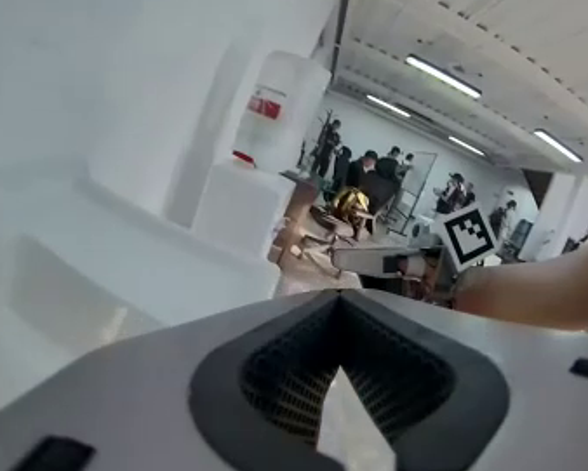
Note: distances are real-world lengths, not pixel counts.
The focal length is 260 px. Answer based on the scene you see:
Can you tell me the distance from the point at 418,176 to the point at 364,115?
186.0 cm

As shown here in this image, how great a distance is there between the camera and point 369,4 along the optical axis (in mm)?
2320

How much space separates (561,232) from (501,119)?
10.512 ft

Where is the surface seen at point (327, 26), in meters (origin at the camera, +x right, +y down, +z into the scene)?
(0.390, -2.863, 2.866)

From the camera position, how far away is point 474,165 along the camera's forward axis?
5200 millimetres

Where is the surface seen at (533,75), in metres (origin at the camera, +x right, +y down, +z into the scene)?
(2.718, -1.675, 1.852)

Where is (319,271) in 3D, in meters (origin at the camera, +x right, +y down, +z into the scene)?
(0.227, 0.341, 2.479)

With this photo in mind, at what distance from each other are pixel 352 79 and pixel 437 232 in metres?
5.829

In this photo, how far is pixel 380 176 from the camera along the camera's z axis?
2.598m

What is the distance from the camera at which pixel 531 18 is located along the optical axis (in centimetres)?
121.3

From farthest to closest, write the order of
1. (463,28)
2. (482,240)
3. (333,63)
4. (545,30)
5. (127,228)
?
(333,63) → (463,28) → (545,30) → (127,228) → (482,240)

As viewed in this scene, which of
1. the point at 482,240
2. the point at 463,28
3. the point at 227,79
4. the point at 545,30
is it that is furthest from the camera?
the point at 463,28

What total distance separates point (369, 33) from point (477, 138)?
3.732 metres

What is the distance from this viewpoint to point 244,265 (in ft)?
1.702

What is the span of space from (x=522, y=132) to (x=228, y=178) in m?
5.884

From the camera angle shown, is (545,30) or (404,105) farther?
(404,105)

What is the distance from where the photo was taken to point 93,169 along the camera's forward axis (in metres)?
0.591

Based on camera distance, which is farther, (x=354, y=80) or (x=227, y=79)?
(x=354, y=80)

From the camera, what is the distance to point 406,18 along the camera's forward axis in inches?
89.57

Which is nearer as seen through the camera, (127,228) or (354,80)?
(127,228)

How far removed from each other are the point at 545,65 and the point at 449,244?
3.490 metres

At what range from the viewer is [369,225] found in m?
2.533

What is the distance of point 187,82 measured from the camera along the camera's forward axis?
0.769 m
